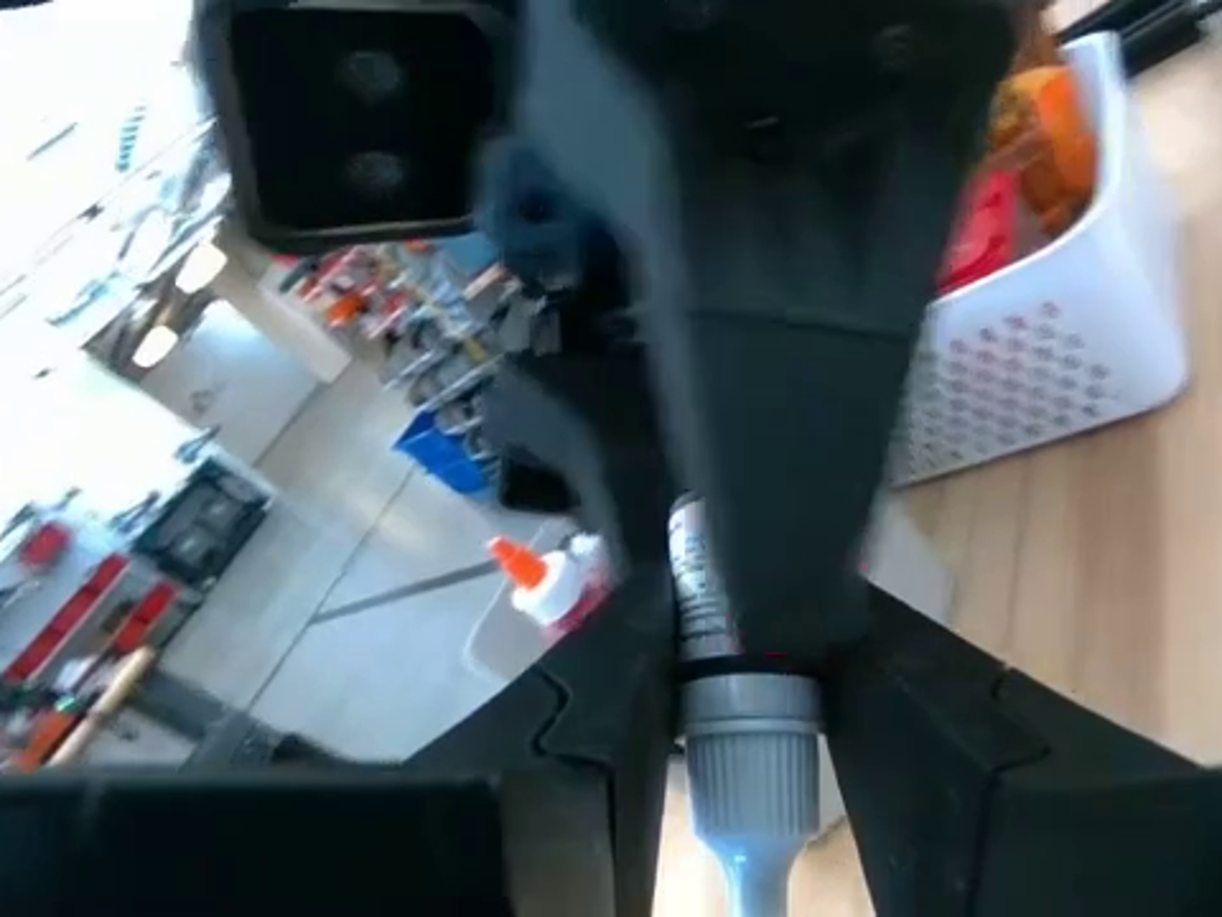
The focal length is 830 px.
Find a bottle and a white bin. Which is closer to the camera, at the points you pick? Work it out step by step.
Bottle: pixel (558, 576), depth: about 33.5 cm
White bin: pixel (1052, 345), depth: about 28.2 cm
Comparison: 28.2 < 33.5
Closer: white bin
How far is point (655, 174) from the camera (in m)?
0.092
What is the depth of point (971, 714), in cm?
6.6
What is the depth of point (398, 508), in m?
4.781
